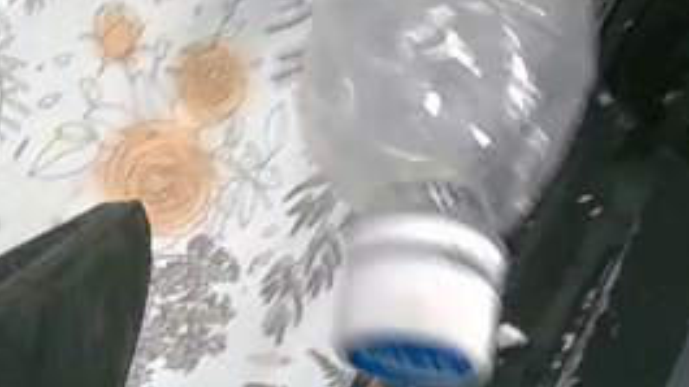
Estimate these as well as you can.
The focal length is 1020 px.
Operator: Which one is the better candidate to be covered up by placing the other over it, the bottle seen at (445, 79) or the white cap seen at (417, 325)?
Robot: the white cap
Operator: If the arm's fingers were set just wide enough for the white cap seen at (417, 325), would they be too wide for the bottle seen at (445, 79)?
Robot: no
